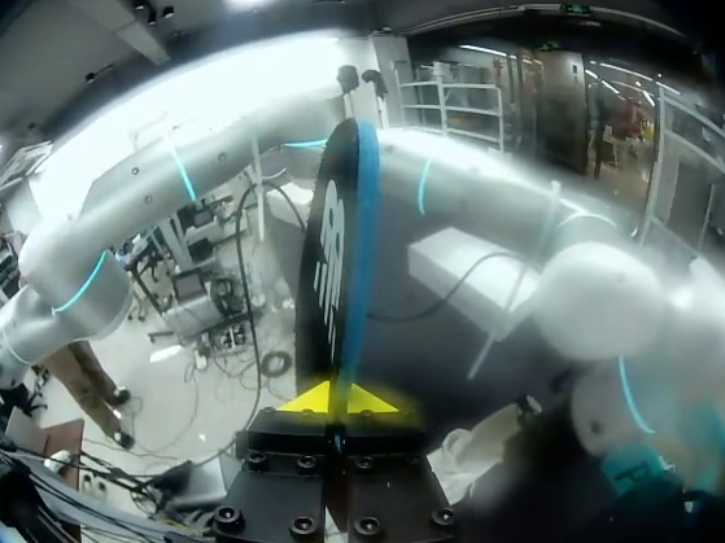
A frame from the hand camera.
Q1. Using depth, how far is the spot at pixel 160,386 from the spot at pixel 156,373?
A1. 0.15 metres

Q2. Using depth, how far is the spot at pixel 134,145 from the spot at pixel 376,83?
A2. 4.07 metres

Q3. Using depth, how far is the spot at pixel 524,153 from the spot at pixel 409,328?
A3. 3.44 metres

Q4. Tell me the distance between the camera and the spot at pixel 160,386.
A4. 1.43 metres

Q5. Has the spot at pixel 409,328 got more than 0.5 metres of space between it and the camera?
A5. Yes

Q6. Estimate the camera's range to the spot at pixel 156,373.
A6. 1.52 metres

